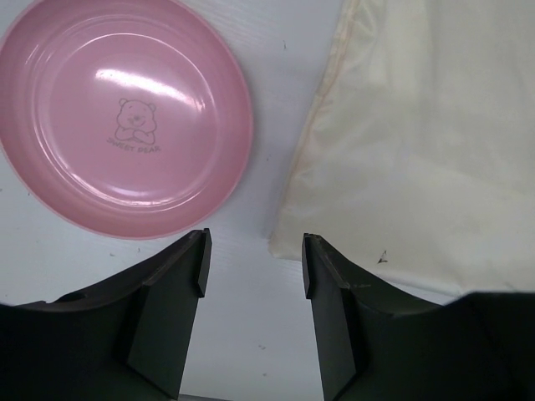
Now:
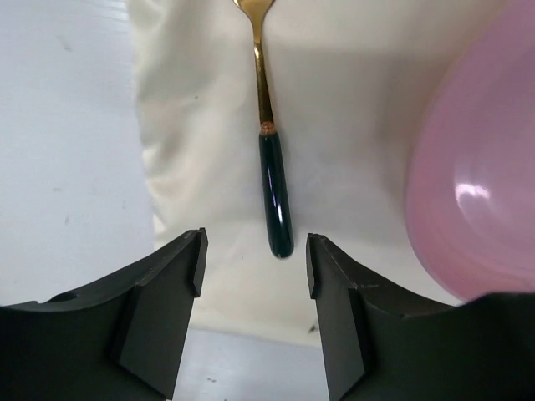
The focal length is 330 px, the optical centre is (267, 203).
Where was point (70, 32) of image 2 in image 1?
[293, 40]
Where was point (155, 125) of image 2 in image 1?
[320, 103]
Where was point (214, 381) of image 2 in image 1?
[264, 348]
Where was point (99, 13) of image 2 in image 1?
[316, 35]
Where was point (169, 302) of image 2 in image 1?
on the gripper
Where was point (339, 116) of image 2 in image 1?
[422, 116]
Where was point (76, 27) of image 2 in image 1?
[298, 38]
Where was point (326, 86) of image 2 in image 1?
[420, 99]
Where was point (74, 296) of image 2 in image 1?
on the gripper
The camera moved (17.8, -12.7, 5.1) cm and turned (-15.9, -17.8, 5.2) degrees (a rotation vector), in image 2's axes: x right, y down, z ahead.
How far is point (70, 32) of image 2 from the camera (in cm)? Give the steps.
Match in image 1: (293, 40)
Lens distortion: small
With the camera's turn undone = (293, 40) rotated by (15.9, 17.8, -5.2) degrees = (396, -125)
Shift in x = 396 − 70 = 326 px
Pixels from centre = 396 − 267 = 129 px
Depth = (focal length × move right − pixels from centre × move ahead) / shift = (330 × 17.8 − 129 × 5.1) / 326 = (5874 − 657.9) / 326 = 5216.1 / 326 = 16.0 cm
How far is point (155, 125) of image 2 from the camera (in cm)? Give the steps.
Match in image 1: (320, 103)
Lens distortion: small
With the camera's turn undone = (320, 103) rotated by (15.9, 17.8, -5.2) degrees = (435, -41)
Shift in x = 435 − 155 = 280 px
Pixels from centre = 435 − 267 = 168 px
Depth = (focal length × move right − pixels from centre × move ahead) / shift = (330 × 17.8 − 168 × 5.1) / 280 = (5874 − 856.8) / 280 = 5017.2 / 280 = 17.9 cm
